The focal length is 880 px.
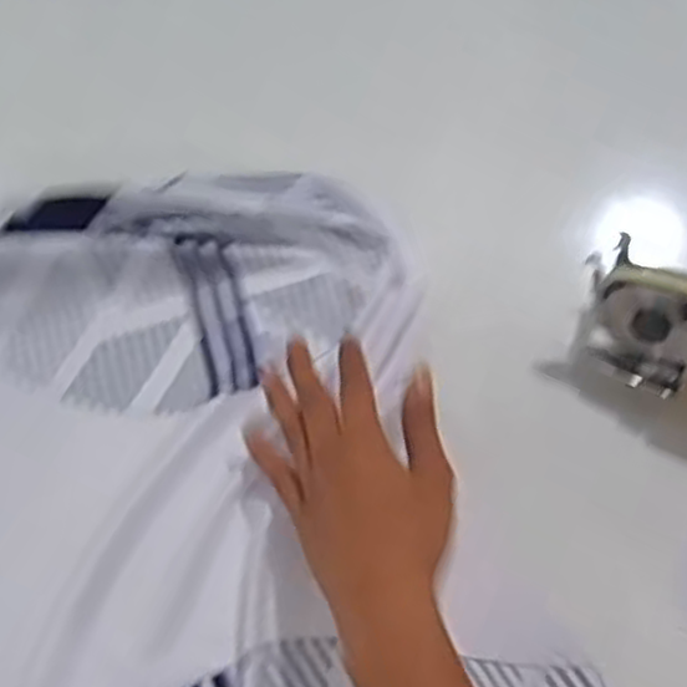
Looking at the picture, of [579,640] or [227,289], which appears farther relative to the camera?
[227,289]

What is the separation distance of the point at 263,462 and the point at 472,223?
0.892 m

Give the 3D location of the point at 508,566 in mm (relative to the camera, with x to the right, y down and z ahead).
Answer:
(102, 134, 549)

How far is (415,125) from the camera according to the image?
1.160m

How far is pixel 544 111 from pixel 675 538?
0.888 meters

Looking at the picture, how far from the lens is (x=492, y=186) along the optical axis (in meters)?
1.320

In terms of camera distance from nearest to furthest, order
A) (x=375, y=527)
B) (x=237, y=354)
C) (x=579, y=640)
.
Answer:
(x=375, y=527), (x=579, y=640), (x=237, y=354)

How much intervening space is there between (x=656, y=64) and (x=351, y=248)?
806mm

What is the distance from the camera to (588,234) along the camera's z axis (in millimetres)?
1409

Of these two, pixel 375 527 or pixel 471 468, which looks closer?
pixel 375 527

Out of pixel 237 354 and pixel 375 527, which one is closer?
pixel 375 527

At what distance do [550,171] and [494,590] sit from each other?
2.980 feet

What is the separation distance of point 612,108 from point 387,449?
92.5 centimetres

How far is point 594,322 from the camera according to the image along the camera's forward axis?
0.558 metres

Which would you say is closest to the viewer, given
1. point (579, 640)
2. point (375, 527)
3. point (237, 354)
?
point (375, 527)

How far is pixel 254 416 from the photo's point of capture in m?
0.575

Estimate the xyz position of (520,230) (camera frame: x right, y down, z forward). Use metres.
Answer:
(0.286, -0.182, 1.398)

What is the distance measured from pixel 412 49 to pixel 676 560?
2.323ft

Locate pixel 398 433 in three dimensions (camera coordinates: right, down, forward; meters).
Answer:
(0.033, 0.050, 0.514)

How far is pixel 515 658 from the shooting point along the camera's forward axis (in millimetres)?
535

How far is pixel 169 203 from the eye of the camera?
0.620 metres

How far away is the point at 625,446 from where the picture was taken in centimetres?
56.2

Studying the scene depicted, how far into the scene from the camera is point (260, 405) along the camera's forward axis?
1.898 ft
